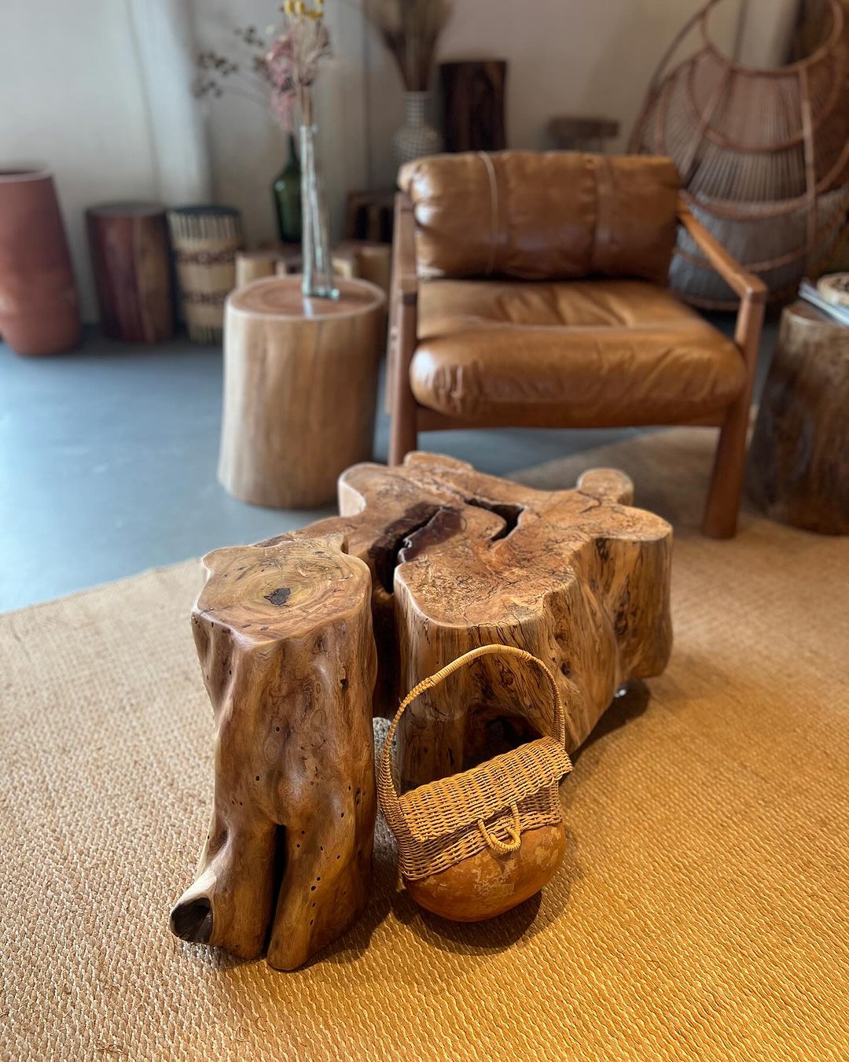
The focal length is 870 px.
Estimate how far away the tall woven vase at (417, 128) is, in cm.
352.9
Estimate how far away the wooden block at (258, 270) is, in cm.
317.8
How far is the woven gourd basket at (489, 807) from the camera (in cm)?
117.6
